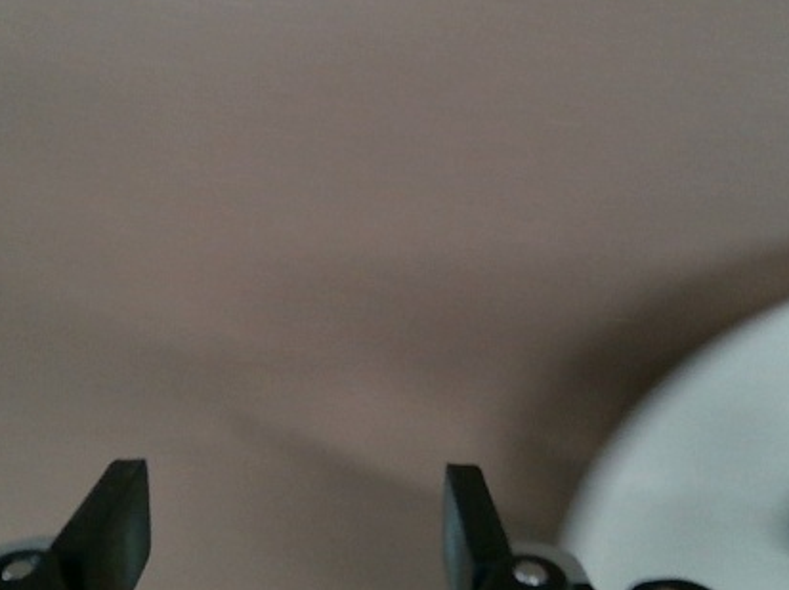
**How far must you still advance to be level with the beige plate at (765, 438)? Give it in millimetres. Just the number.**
39

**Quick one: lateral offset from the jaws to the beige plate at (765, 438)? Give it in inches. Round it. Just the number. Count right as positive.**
5

